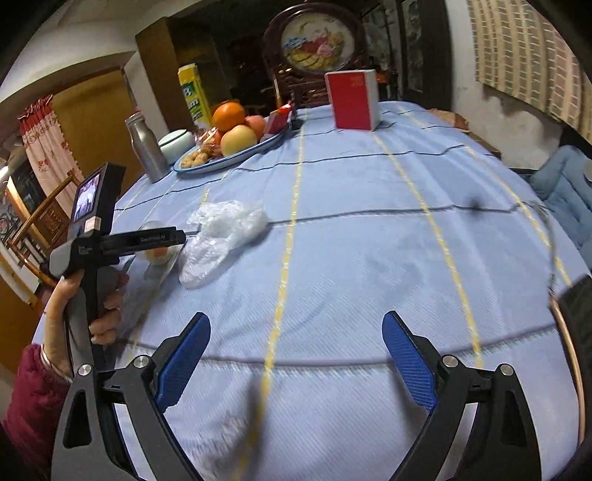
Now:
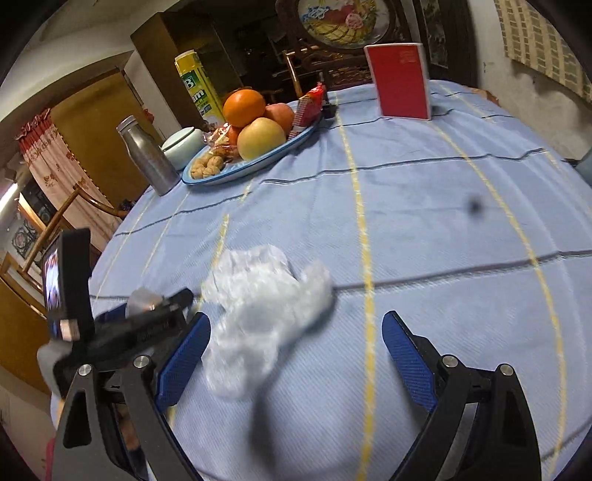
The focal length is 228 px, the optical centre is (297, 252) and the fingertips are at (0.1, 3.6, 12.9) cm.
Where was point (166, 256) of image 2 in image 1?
[158, 218]
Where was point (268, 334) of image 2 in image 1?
[225, 238]
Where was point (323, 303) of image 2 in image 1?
[260, 226]
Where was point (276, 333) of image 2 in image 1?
[229, 237]
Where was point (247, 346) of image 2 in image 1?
[210, 245]
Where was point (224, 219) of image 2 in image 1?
[205, 192]
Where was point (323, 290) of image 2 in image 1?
[260, 216]
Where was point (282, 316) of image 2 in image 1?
[234, 227]
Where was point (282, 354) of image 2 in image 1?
[231, 256]
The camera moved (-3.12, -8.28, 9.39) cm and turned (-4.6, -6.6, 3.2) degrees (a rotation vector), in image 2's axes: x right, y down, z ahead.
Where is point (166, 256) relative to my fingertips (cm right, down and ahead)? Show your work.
Same point in image 1: (158, 218)
Lens distortion: too large to triangulate
Estimated depth ≈ 28.3 cm
Right of the camera ≈ -18.4 cm
Down from the camera ≈ 0.6 cm
From the fingertips = (right, down, depth) − fingertips = (-18.4, 0.6, 28.3) − (0.1, 3.6, 12.9) = (-18.5, -3.0, 15.4) cm
Would closing now pinch that exact spot? no
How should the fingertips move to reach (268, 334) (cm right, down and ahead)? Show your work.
Same point in image 1: (225, 238)
Lens distortion: small
Corrected for the turn = (225, 238) rotated by (4.6, 6.6, -3.2) degrees = (251, 223)
Disparity in y = 223 − 334 = -111 px
Pixels from centre = 223 − 252 = -29 px
Depth = (focal length × move down − pixels from centre × move ahead) ÷ disparity = (228 × (-8.28) − (-29) × 9.39) ÷ (-111) = (-1887.84 − (-272.31)) ÷ (-111) = -1615.53 ÷ (-111) = 14.6 cm
Right of the camera ≈ -2.0 cm
Down from the camera ≈ 5.5 cm
From the fingertips = (right, down, depth) − fingertips = (-2.0, 5.5, 14.6) − (0.1, 3.6, 12.9) = (-2.1, 1.9, 1.7) cm
Would closing now pinch that exact spot? no
